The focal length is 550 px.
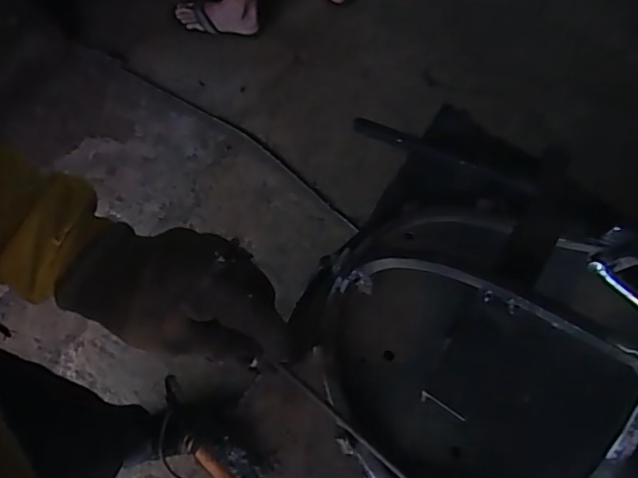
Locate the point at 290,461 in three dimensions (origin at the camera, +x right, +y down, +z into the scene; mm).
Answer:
(-19, 145, 356)

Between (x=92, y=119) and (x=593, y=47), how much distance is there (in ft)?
4.949

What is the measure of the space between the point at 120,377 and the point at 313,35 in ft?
3.576

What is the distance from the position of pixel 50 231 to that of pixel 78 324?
97.1 centimetres

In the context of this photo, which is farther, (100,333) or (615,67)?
(615,67)

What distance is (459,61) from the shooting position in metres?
1.700

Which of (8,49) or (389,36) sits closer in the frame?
(8,49)

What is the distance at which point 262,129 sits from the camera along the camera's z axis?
1.466m

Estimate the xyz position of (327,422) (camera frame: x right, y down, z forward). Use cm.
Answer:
(0.6, 12.4, 36.8)

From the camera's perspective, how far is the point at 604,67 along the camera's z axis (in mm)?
1701

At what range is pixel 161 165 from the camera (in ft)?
4.708

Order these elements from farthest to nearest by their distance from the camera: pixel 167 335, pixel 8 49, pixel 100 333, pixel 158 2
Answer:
pixel 158 2 → pixel 8 49 → pixel 100 333 → pixel 167 335

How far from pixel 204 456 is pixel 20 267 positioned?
0.369 meters

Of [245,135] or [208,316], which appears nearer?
[208,316]

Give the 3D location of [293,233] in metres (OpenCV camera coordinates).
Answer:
(-0.066, -0.014, 1.382)

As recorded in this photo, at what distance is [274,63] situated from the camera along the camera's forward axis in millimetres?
1574

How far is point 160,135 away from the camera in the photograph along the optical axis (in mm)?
1449

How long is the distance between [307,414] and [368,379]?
0.168 feet

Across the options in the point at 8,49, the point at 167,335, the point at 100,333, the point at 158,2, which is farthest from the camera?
the point at 158,2

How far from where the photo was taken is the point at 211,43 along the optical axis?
157.4 centimetres

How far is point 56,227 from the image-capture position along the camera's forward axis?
329 millimetres

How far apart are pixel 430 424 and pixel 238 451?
0.448 ft

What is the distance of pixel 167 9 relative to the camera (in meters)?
1.591
